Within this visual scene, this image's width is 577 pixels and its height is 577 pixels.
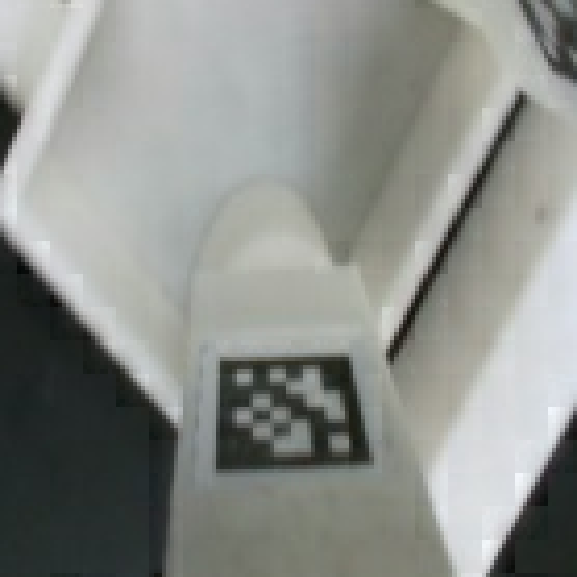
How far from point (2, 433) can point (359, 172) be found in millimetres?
92

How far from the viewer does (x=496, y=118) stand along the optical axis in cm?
12.8

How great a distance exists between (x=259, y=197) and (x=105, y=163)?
35 millimetres

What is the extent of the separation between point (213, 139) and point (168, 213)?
0.014 metres

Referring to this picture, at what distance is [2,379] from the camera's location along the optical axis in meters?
0.151

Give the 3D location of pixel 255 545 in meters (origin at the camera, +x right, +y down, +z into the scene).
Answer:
(-0.004, 0.016, 0.070)

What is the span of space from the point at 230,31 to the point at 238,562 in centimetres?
9.0

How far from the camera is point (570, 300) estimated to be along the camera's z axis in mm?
137

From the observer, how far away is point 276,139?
0.150 metres

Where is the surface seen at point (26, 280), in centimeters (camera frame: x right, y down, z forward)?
(-6.0, -0.1, 14.8)

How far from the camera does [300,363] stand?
0.091m

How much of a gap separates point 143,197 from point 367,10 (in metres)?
0.056

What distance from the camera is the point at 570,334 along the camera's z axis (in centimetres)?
13.8

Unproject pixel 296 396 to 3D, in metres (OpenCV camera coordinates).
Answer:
(0.001, 0.008, 0.086)

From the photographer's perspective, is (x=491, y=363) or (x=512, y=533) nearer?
(x=491, y=363)

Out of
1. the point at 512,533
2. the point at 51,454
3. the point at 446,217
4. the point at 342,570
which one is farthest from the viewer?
the point at 512,533

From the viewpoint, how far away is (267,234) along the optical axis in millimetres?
147

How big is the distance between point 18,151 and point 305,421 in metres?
0.066

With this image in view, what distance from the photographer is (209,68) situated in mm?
145

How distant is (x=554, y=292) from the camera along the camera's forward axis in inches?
5.36

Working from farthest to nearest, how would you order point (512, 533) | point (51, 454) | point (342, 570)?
point (512, 533) > point (51, 454) > point (342, 570)

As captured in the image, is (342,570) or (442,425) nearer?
(342,570)
